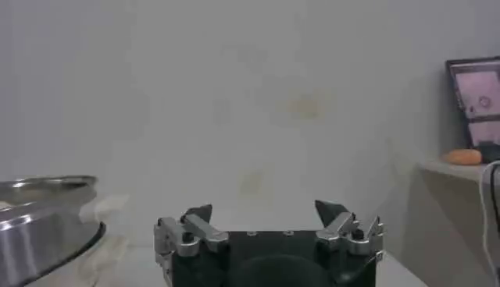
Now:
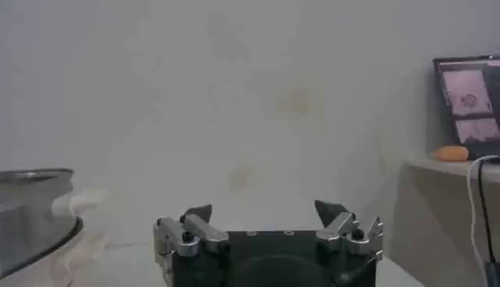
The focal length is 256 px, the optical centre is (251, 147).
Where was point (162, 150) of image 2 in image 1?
[176, 154]
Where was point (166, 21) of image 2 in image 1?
[179, 30]
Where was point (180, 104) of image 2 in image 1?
[193, 110]
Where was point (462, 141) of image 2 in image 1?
[475, 144]
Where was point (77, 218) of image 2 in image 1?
[101, 223]
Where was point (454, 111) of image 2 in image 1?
[467, 114]
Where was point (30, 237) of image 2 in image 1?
[63, 241]
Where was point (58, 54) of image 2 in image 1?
[78, 64]
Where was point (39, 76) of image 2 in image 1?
[61, 85]
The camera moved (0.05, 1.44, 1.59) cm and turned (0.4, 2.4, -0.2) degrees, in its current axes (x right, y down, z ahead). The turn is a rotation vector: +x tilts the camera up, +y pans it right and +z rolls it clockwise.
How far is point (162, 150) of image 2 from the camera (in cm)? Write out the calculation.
Same point in image 1: (176, 154)
Lens distortion: small
Corrected for the turn = (176, 154) rotated by (-0.4, -2.4, 0.2) degrees = (164, 156)
Parallax in y = 156 - 150 = 6 px, too small to triangulate
Depth: about 60.4 cm
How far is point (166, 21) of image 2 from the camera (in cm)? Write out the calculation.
Same point in image 1: (179, 30)
Lens distortion: small
Corrected for the turn = (179, 30) rotated by (-0.4, -2.4, 0.2) degrees = (168, 30)
Parallax in y = 30 - 21 = 9 px, too small to triangulate
Depth: about 58.4 cm
